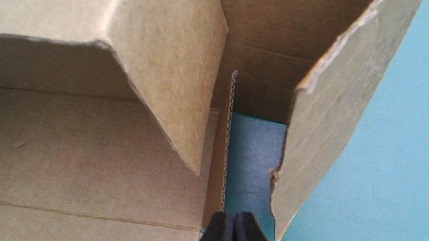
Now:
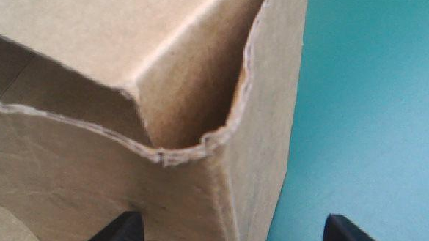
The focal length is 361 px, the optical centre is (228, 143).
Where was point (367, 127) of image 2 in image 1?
hidden
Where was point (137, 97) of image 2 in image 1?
[113, 45]
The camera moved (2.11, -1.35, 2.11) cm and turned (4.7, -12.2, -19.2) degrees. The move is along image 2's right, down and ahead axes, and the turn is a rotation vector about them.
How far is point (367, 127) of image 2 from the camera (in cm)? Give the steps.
In image 1: hidden, so can't triangulate
Estimated depth ≈ 27.1 cm
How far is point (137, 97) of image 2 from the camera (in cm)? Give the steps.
In image 1: (113, 45)
Lens distortion: small
Corrected for the turn = (113, 45) rotated by (-4.7, 12.2, 19.2) degrees = (225, 60)
Disparity in x = 225 - 137 = 88 px
Pixels from centre = 225 - 228 = -3 px
Depth = (focal length * move right - pixels from centre * move ahead) / disparity = (361 * 2.11 - (-3) * 2.11) / 88 = (761.71 - (-6.33)) / 88 = 768.04 / 88 = 8.7 cm
